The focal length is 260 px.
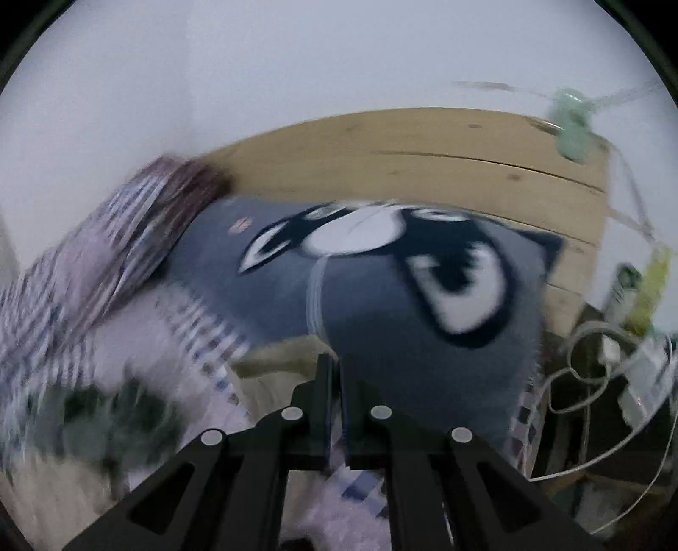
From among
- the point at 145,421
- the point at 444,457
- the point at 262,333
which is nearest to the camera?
the point at 444,457

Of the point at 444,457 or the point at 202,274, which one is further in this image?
the point at 202,274

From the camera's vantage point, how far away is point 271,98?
63.7 centimetres

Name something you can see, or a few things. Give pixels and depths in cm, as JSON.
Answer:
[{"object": "wooden headboard", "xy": [424, 161], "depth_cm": 44.5}]

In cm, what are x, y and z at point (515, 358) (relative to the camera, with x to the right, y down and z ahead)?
(18.1, 6.5, 21.0)

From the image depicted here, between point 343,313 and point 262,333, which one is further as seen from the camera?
point 262,333

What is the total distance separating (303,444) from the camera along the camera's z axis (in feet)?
0.222

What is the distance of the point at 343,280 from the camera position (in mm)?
304

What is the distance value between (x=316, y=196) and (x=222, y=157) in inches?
20.15

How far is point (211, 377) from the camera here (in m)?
0.408

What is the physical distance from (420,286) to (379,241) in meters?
0.090

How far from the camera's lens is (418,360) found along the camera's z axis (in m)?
0.231

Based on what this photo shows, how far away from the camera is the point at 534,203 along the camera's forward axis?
0.341m

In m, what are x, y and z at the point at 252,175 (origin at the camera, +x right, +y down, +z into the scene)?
(-0.278, -0.400, 0.789)

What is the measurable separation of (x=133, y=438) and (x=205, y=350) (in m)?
0.243

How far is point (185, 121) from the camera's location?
0.919 m

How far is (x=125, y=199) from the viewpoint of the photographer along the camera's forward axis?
59.1 centimetres

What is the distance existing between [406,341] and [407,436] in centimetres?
18.4
